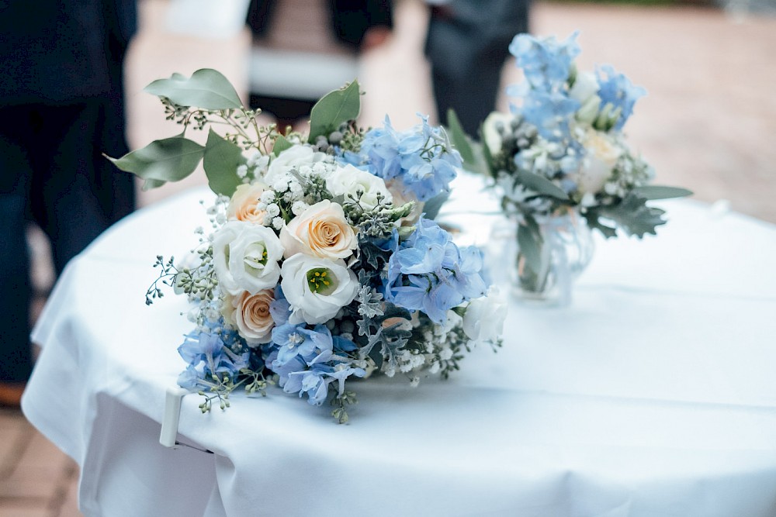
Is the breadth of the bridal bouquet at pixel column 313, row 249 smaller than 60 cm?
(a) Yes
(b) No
a
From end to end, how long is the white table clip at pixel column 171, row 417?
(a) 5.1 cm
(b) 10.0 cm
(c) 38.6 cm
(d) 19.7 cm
a
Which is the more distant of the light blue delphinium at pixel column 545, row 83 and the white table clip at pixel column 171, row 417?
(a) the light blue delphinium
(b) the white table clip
a
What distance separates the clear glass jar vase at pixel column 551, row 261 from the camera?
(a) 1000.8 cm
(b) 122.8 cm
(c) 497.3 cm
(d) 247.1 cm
b
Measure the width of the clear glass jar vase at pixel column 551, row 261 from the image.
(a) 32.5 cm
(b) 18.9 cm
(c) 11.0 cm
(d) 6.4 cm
c
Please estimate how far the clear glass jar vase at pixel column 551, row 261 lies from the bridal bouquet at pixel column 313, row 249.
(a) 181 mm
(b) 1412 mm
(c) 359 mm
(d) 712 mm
c
